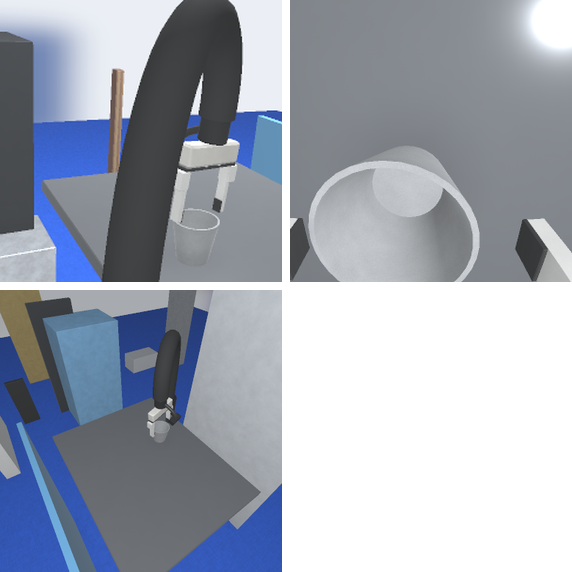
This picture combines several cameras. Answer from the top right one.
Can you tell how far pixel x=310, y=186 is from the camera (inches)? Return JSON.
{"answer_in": 7.1}
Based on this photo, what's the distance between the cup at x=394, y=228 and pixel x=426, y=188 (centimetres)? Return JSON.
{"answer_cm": 3.7}
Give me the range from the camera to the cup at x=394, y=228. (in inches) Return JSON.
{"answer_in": 6.6}
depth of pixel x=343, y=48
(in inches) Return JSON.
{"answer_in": 6.2}
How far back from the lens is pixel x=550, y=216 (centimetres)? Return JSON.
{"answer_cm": 18.3}
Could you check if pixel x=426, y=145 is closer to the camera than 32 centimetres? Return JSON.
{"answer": true}
